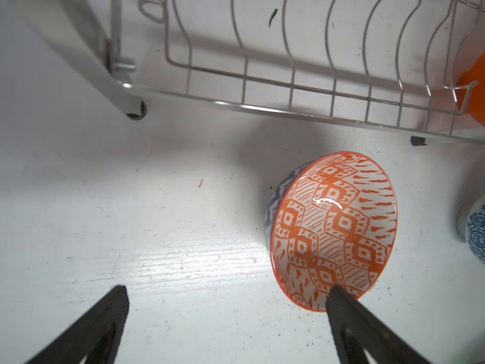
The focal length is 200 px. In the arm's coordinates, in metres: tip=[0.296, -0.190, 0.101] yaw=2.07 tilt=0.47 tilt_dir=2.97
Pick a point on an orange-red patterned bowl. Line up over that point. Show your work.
Orange-red patterned bowl: at (333, 230)
Going straight down, the gripper lands at: (194, 229)
Gap right in the image: about 0.132 m
Gap up in the image: about -0.008 m
Image right, in the arm's axes = (cos(yaw), sin(yaw)) = (cos(2.07), sin(2.07)) = (-0.479, 0.878)
Image up, in the arm's axes = (-sin(yaw), cos(yaw)) = (-0.878, -0.479)
Move = gap right * image right + gap up * image up = 0.132 * (-0.479, 0.878) + (-0.008) * (-0.878, -0.479) = (-0.056, 0.120) m
Goal = tip + move = (0.296, -0.190) + (-0.056, 0.120) = (0.240, -0.070) m
Length of the move = sqrt((-0.056)^2 + 0.120^2) = 0.132 m
Lined up to begin with (within 0.02 m)? 0.132 >= 0.02, so no
